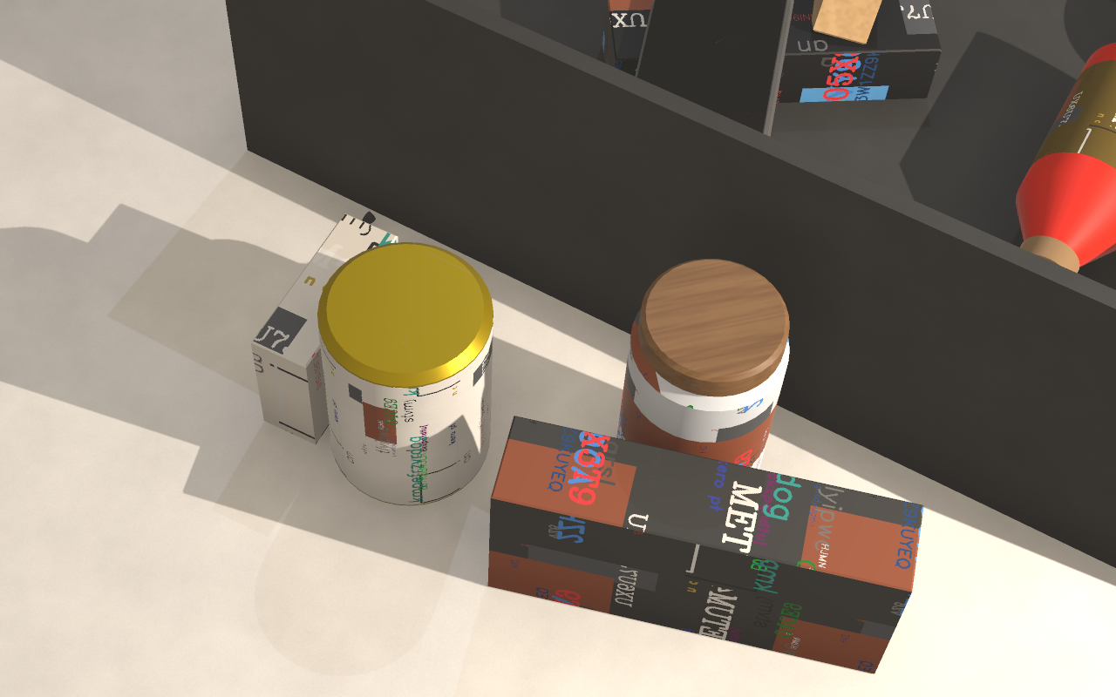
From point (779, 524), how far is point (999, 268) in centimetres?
13.6

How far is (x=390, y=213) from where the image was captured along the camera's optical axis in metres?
0.945

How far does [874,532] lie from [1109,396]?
11.2cm

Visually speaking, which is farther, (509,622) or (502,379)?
(502,379)

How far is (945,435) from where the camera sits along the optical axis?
2.779 ft

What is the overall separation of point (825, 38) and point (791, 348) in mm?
201

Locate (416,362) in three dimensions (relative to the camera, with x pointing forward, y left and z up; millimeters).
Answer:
(771, 58, -6)

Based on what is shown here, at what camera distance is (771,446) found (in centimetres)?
88.5

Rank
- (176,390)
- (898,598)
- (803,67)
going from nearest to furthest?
(898,598)
(176,390)
(803,67)

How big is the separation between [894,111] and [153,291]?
39.9cm

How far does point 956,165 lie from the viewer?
98.1 cm

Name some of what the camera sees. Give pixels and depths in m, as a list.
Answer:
- bottle (1076, 173): 0.907 m
- box (701, 544): 0.762 m

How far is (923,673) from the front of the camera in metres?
0.824

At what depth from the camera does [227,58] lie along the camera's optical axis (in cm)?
100.3

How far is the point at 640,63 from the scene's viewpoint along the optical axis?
948 millimetres

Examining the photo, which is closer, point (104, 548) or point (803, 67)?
point (104, 548)

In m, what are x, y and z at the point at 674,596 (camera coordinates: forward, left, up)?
(0.804, -0.050, -0.107)

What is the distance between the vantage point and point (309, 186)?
0.958 m
